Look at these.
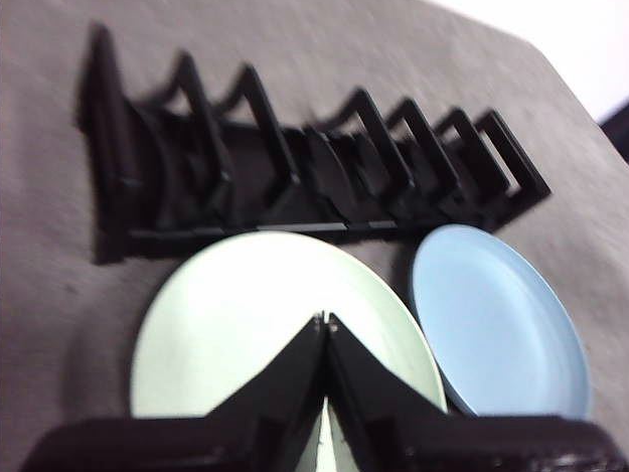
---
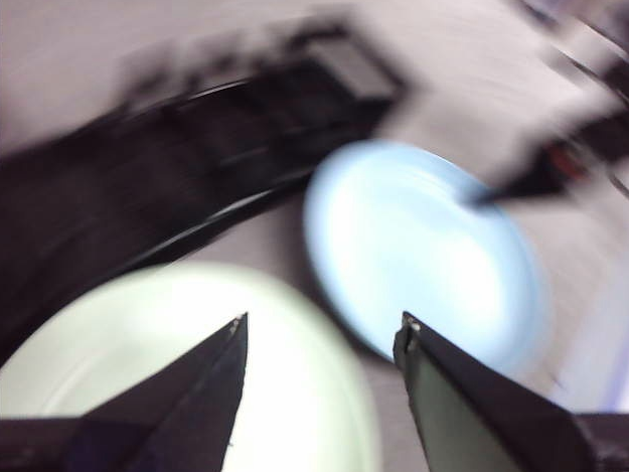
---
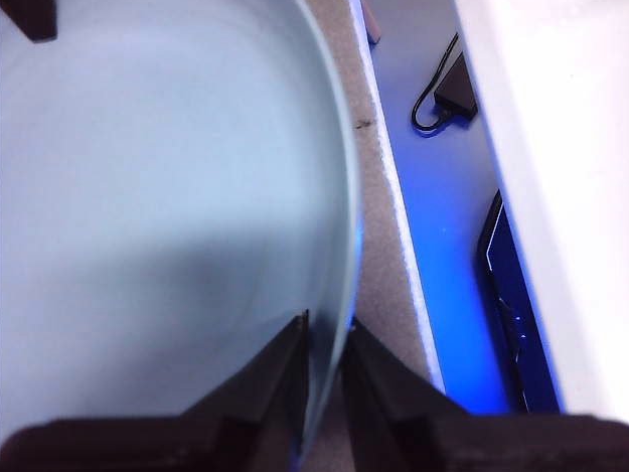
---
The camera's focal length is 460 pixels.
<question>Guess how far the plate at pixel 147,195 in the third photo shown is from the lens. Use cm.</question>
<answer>roughly 18.6 centimeters</answer>
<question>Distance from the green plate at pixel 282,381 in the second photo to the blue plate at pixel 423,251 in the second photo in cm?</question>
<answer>roughly 17.4 centimeters</answer>
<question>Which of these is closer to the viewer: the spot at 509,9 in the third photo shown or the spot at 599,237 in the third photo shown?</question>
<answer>the spot at 599,237 in the third photo shown</answer>
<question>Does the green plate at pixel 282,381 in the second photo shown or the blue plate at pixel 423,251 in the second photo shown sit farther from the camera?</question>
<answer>the blue plate</answer>
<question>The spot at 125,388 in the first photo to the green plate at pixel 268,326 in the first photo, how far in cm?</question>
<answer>roughly 9.5 centimeters</answer>
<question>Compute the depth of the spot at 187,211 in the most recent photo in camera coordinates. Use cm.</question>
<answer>roughly 18.0 centimeters</answer>
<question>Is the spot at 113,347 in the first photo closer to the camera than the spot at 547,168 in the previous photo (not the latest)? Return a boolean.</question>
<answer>true</answer>
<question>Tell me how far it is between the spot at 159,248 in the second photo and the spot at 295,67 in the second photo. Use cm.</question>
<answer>roughly 22.7 centimeters</answer>
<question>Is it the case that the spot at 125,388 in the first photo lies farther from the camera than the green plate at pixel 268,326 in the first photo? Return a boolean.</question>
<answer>false</answer>
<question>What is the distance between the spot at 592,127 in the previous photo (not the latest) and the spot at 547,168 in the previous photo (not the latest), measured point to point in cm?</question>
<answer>roughly 4.0 centimeters</answer>
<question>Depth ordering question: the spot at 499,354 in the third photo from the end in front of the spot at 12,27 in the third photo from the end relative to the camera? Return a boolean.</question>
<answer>false</answer>
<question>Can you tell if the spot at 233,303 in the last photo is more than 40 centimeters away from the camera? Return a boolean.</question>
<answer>false</answer>
